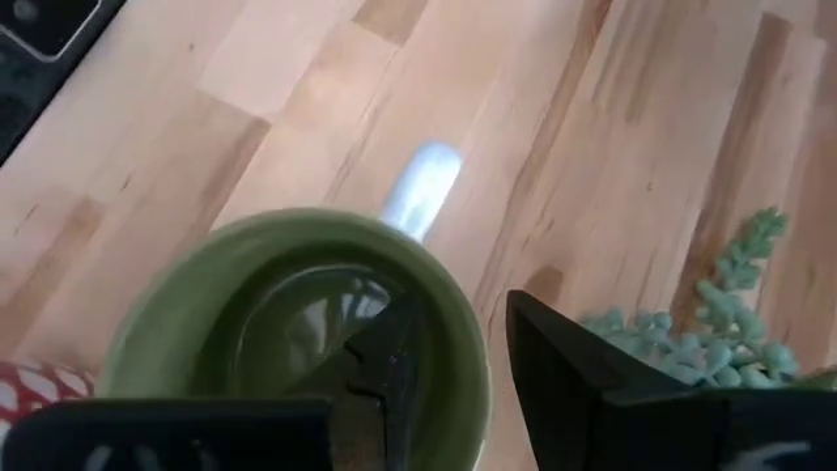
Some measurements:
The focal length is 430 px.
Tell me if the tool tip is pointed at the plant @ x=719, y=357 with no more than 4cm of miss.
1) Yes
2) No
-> 2
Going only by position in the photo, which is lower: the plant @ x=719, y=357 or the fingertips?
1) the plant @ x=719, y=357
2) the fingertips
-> 1
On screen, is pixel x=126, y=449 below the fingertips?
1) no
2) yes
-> 2
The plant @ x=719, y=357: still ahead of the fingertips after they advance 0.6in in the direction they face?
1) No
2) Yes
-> 2
